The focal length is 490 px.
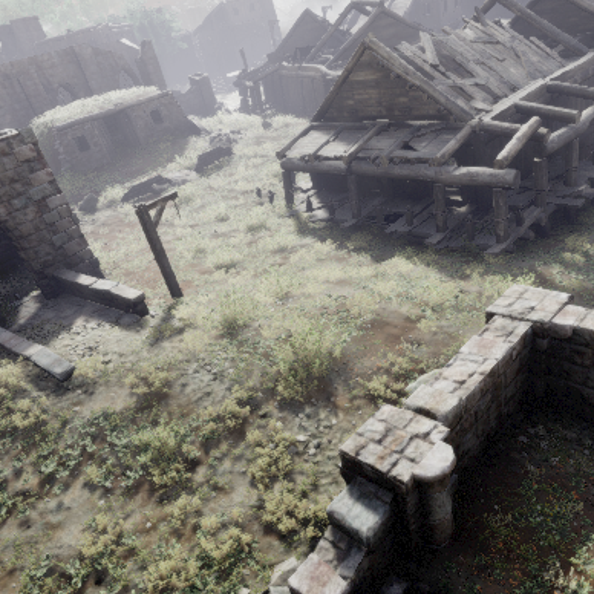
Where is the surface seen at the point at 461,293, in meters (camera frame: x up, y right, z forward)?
(0.06, 4.91, 14.41)

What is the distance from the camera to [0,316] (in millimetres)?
16886

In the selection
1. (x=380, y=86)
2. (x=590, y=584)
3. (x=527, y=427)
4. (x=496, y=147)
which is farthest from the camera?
(x=380, y=86)

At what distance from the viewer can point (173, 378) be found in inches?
480

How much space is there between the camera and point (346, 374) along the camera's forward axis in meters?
12.0

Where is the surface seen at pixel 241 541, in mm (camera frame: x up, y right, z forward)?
(-4372, -988, 8439)

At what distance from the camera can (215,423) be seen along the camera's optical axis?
1084cm

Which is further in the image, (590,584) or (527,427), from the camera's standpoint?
(527,427)

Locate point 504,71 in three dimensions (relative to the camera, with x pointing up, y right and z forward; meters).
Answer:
(9.20, 8.59, 20.68)

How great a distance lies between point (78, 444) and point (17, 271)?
43.0ft

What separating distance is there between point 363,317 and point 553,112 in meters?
11.3

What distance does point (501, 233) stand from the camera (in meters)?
16.4

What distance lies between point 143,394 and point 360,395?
521 centimetres

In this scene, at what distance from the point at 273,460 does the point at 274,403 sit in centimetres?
165

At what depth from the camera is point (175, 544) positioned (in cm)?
849

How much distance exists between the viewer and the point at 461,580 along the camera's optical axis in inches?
285

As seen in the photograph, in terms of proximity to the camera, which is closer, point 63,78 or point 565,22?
point 565,22

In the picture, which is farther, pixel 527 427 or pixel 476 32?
pixel 476 32

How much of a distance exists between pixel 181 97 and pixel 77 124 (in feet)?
53.6

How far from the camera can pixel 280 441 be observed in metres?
10.3

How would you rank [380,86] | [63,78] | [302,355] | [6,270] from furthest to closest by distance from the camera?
[63,78], [6,270], [380,86], [302,355]

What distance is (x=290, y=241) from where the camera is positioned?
21.0 m

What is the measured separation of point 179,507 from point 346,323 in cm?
642
